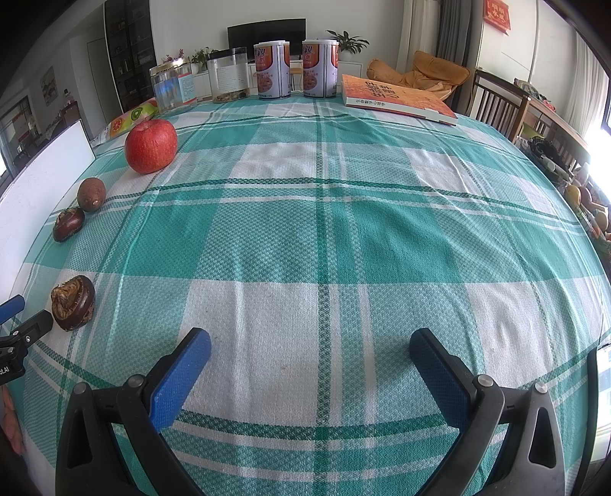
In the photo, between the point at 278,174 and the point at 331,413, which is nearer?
the point at 331,413

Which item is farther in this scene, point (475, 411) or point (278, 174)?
point (278, 174)

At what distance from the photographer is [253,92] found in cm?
38.8

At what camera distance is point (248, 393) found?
9.3 centimetres

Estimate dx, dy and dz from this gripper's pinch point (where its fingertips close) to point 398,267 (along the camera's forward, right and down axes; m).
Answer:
(0.006, 0.053, -0.034)

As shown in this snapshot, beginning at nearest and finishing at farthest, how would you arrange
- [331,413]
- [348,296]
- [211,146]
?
[331,413] < [348,296] < [211,146]

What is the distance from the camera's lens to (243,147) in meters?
0.23

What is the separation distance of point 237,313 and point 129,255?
0.11 m

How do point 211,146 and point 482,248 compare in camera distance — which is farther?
point 211,146

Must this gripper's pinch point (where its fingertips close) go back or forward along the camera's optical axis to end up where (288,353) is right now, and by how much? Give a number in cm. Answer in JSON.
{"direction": "back", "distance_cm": 2.3}

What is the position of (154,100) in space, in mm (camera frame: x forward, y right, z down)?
(367, -368, -386)

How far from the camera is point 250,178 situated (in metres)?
0.19

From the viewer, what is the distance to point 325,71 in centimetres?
31.0

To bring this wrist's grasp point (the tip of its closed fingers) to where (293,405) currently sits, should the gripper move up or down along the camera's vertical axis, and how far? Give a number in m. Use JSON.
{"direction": "down", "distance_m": 0.027}

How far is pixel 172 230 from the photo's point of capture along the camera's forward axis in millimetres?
155

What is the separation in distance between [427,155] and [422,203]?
97mm

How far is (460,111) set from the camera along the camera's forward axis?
60.71 inches

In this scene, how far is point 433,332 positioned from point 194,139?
330 millimetres

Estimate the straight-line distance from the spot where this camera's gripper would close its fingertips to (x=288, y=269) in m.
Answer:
0.04

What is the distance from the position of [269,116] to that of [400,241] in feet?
0.89

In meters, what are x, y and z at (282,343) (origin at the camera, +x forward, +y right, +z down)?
(0.109, -0.013, 0.039)

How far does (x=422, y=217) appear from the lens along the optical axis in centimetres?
16.2

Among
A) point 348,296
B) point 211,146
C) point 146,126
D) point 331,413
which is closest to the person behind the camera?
point 331,413

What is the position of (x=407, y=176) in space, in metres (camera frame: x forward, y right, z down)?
(0.193, 0.091, -0.080)

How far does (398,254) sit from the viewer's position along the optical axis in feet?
0.46

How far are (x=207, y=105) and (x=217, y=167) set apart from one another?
0.970 ft
